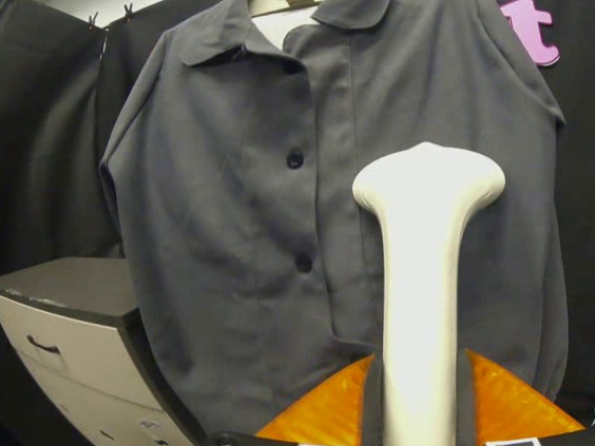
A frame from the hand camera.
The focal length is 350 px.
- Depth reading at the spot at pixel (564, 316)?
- That's 277 mm.
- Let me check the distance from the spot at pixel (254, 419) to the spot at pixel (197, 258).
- Estimated: 210 mm.
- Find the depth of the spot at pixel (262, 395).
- Close to 330 mm.
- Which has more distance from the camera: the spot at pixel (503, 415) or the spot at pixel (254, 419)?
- The spot at pixel (254, 419) lies farther out.
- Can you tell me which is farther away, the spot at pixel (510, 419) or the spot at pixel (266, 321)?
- The spot at pixel (266, 321) sits farther back.
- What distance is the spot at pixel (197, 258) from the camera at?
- Depth: 343 mm.
